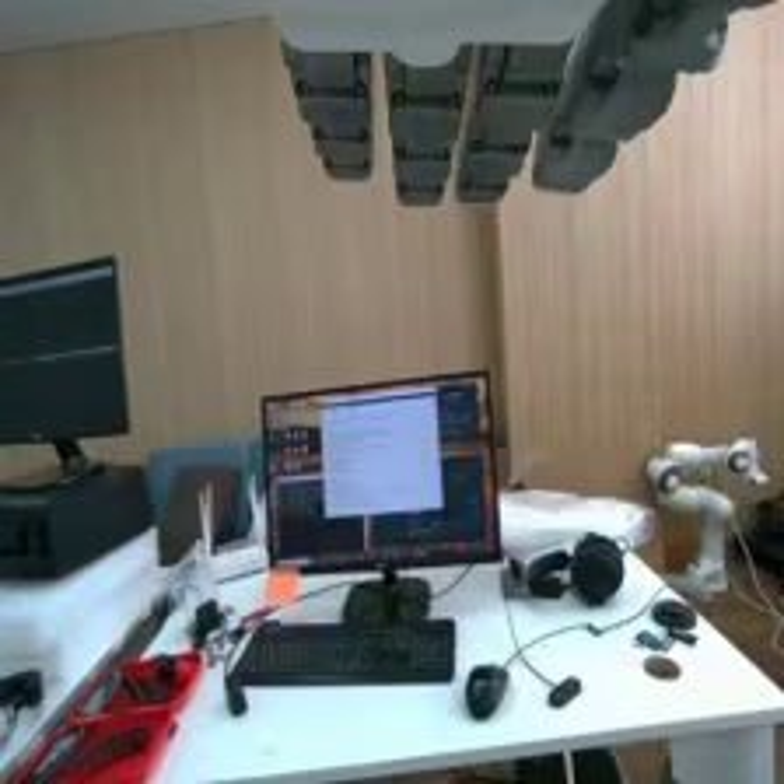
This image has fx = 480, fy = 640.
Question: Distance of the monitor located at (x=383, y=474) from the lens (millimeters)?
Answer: It's roughly 1099 mm from the lens.

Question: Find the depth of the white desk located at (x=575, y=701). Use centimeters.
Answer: That's 78.9 cm.

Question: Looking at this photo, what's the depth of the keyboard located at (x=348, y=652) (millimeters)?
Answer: Roughly 954 mm.

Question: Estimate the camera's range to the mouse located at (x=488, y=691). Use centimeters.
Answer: It's about 78.9 cm away.

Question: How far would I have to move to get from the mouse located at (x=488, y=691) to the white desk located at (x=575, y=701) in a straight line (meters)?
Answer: Best guess: 0.146 m.

